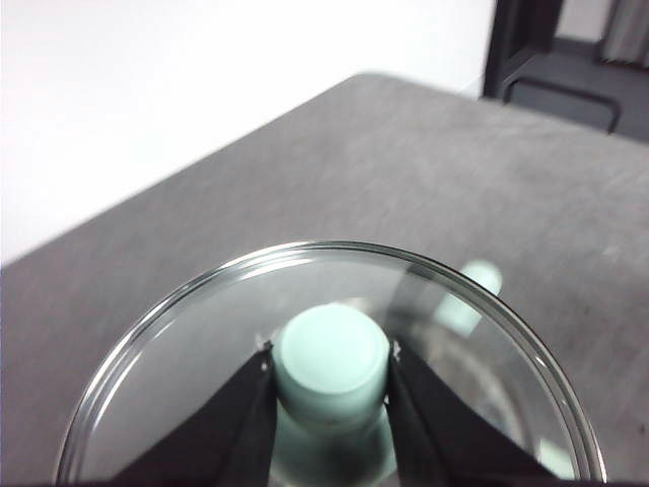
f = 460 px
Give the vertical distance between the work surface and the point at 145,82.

13 centimetres.

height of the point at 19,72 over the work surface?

19 centimetres.

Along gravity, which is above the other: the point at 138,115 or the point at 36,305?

The point at 138,115.

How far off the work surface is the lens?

37 centimetres.

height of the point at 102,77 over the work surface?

16 centimetres.

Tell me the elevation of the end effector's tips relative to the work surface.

26 centimetres.

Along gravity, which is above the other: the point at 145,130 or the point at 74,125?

The point at 74,125.

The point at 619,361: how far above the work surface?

0 centimetres.

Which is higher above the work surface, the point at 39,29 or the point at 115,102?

The point at 39,29.

